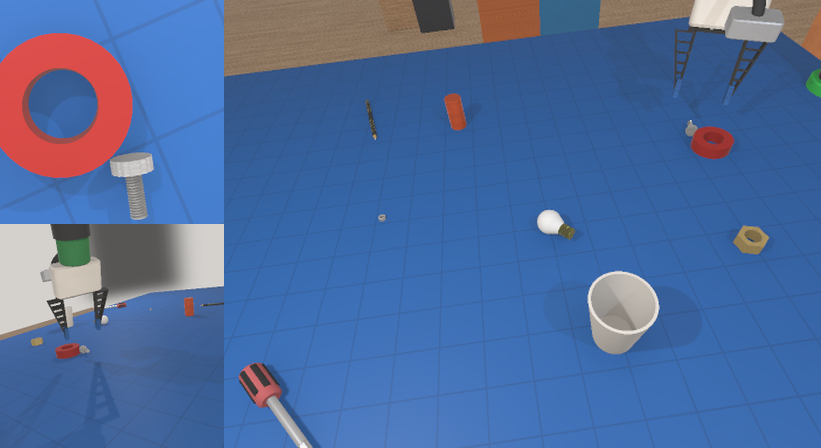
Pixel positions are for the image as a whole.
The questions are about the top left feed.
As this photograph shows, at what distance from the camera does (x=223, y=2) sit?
183mm

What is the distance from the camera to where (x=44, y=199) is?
0.183m

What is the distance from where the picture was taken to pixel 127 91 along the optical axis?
0.164 metres

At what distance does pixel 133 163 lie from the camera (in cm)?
16.6

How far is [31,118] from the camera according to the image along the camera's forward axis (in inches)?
7.11

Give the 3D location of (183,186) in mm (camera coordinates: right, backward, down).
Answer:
(34, -188, 36)

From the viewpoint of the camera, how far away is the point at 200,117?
186 millimetres

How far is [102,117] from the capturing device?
0.537 ft

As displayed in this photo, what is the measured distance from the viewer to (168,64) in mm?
183

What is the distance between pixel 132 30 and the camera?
0.181 metres
